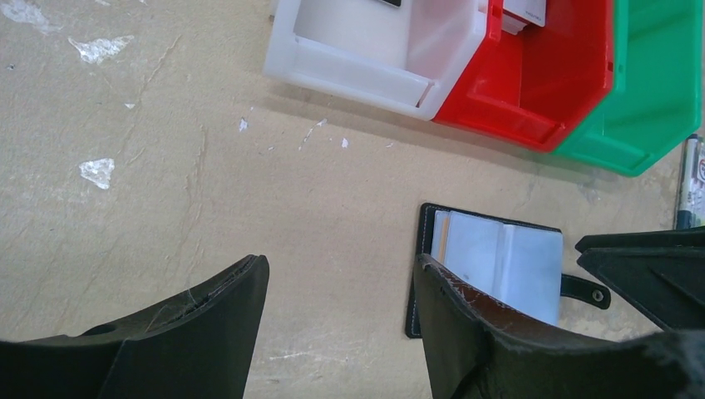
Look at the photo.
For this image, determine the depth of point (52, 174).
7.5 in
Give the 3D distance separating point (52, 174) and point (363, 71).
7.2 in
How far does the camera sit from point (272, 298)?
9.2 in
Which has more distance from the camera: point (347, 194) or point (684, 354)?
point (347, 194)
Distance of point (250, 128) from the lens?
9.2 in
does point (80, 120) sit further than 6 in away from the lens
Reply YES or NO.
YES
Camera distance of point (363, 71)?
8.7 in
